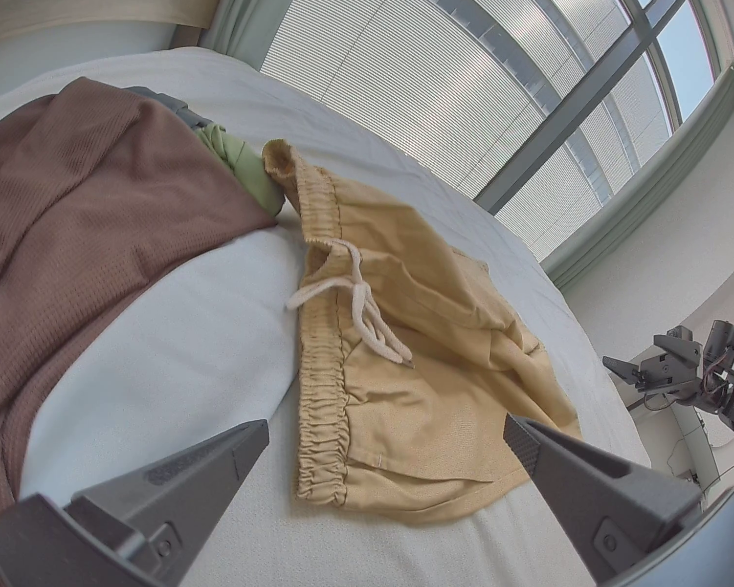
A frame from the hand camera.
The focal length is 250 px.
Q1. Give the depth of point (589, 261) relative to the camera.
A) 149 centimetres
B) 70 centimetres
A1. A

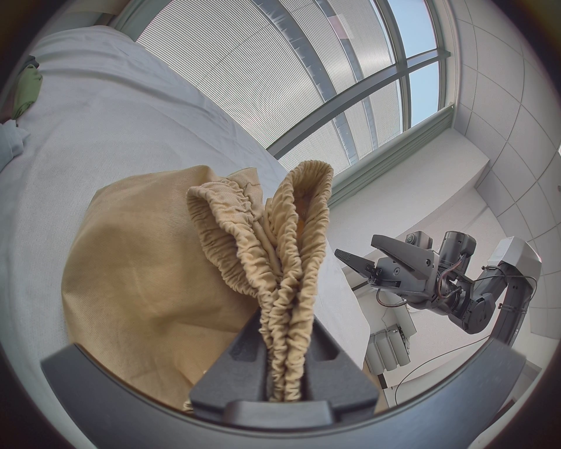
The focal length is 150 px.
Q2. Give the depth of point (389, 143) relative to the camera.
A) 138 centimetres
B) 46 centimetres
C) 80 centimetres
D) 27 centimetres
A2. A

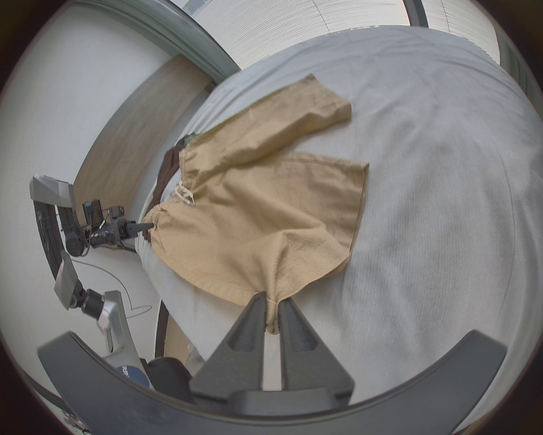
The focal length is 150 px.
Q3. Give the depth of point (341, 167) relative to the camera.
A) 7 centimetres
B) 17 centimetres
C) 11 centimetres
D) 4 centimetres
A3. B

